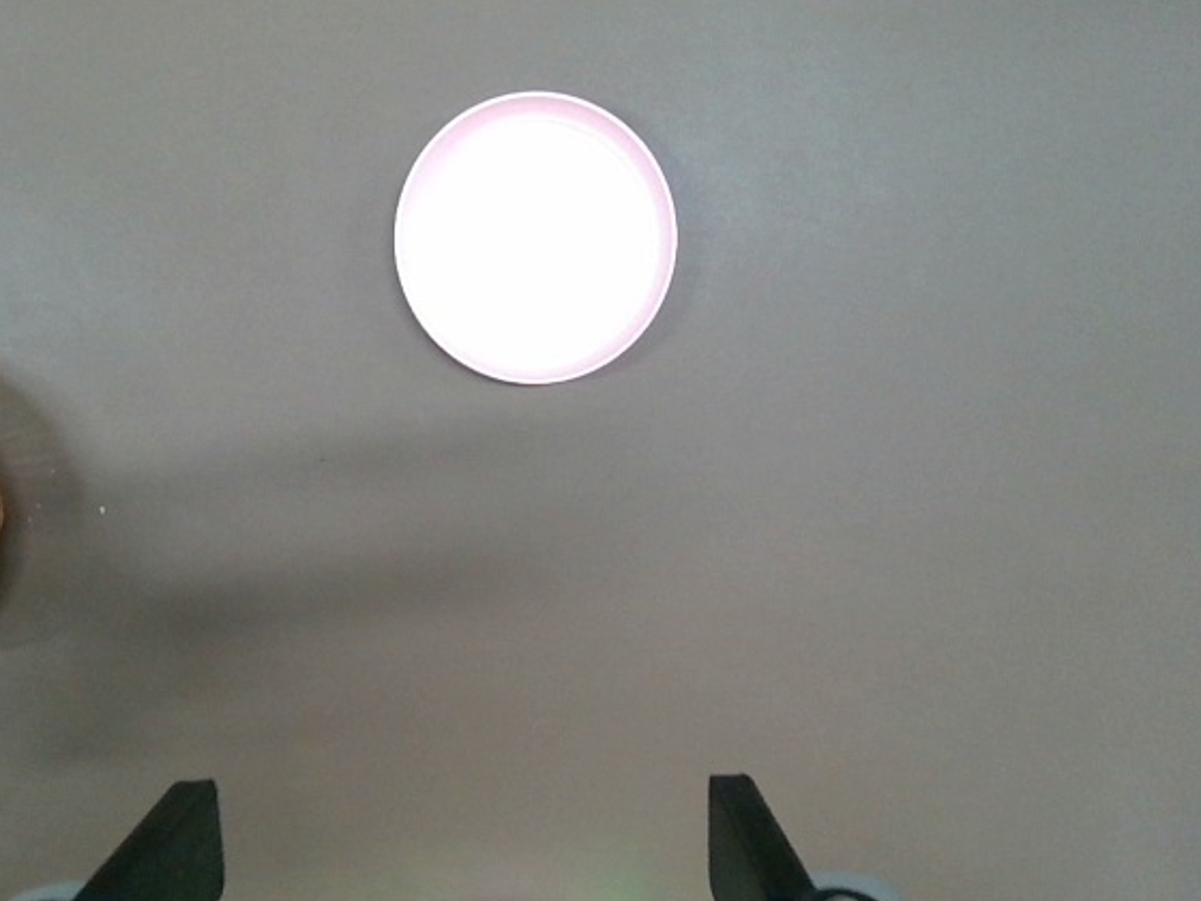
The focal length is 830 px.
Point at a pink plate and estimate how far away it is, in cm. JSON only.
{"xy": [537, 217], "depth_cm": 58.6}
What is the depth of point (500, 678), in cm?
67.7
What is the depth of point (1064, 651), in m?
0.659
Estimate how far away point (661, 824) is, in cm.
70.4
